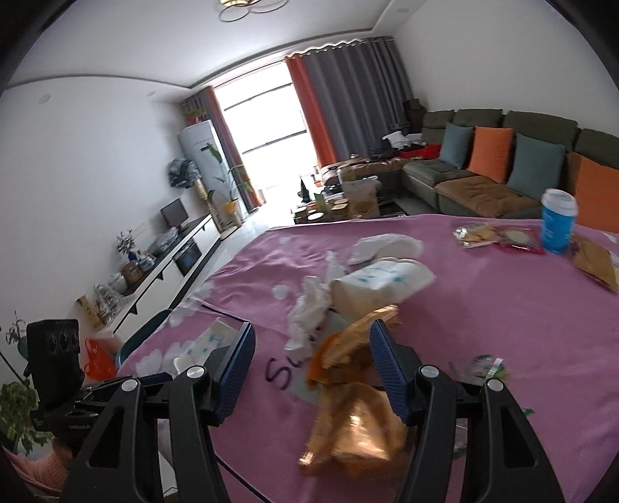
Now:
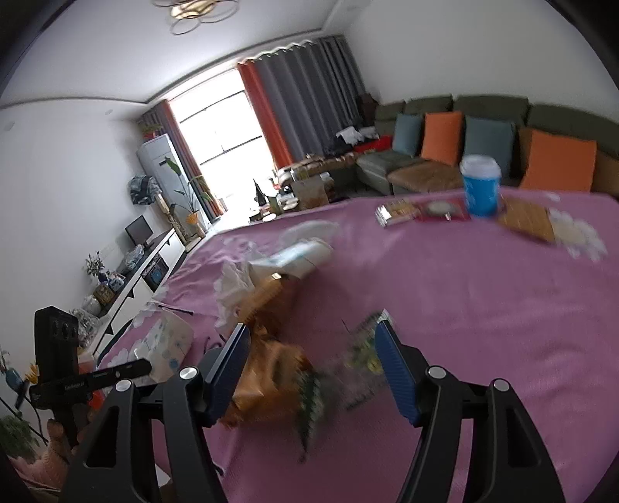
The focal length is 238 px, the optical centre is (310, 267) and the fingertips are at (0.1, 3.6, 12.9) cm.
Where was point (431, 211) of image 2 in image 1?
[510, 239]
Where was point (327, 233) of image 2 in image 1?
[414, 252]
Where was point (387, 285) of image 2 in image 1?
[481, 320]
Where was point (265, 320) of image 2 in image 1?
[363, 354]
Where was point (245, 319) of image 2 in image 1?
[344, 353]
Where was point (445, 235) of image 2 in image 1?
[526, 269]
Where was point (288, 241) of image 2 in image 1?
[365, 253]
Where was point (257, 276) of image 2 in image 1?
[349, 298]
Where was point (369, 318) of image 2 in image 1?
[475, 360]
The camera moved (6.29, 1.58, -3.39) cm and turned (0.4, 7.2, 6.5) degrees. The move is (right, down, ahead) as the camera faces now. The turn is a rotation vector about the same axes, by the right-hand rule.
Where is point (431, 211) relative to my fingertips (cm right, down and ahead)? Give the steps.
Match in image 1: (510, 239)
Lens distortion: too large to triangulate
Depth by eye ≈ 30.0 cm
Right of the camera ≈ 17.2 cm
Down from the camera ≈ -8.0 cm
Offset = (right, down, depth) - fingertips = (17.2, -8.0, 30.0) - (0.1, 3.6, 12.9) = (17.1, -11.6, 17.1) cm
Between the fingers? no
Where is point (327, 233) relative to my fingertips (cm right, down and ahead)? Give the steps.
Match in image 1: (414, 252)
Lens distortion: too large to triangulate
Depth by eye ≈ 31.7 cm
Right of the camera = (x - centre x) * depth / focal length = (327 - 310) * 31.7 / 238 = 2.3 cm
Down from the camera = (y - centre y) * depth / focal length = (233 - 267) * 31.7 / 238 = -4.5 cm
Offset = (right, down, depth) - fingertips = (2.3, -4.5, 31.7) - (0.1, 3.6, 12.9) = (2.2, -8.1, 18.8) cm
Between the fingers? no
